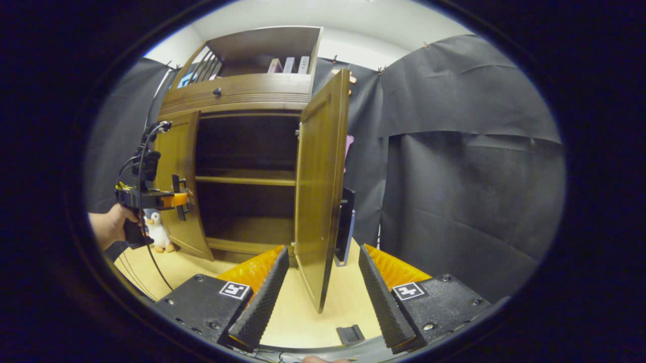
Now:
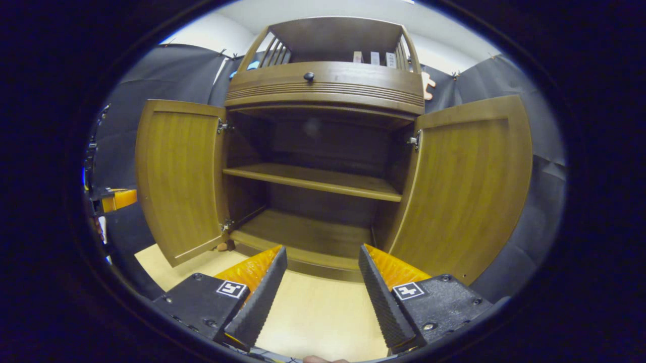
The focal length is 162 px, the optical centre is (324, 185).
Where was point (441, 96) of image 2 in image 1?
[361, 91]
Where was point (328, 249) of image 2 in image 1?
[253, 239]
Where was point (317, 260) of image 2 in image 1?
[244, 248]
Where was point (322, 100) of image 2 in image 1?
[224, 110]
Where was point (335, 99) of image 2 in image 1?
[233, 108]
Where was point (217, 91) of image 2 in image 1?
[156, 104]
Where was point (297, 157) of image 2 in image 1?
[217, 159]
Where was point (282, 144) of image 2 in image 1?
[205, 150]
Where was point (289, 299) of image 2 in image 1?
hidden
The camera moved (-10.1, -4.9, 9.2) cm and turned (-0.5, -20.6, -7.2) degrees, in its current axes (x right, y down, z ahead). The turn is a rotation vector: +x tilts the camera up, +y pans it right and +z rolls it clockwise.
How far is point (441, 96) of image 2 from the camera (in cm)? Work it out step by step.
In image 1: (361, 91)
Lens distortion: too large to triangulate
Depth by eye ≈ 74.0 cm
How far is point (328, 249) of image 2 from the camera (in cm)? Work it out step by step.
In image 1: (253, 239)
Lens distortion: too large to triangulate
Depth by eye ≈ 52.5 cm
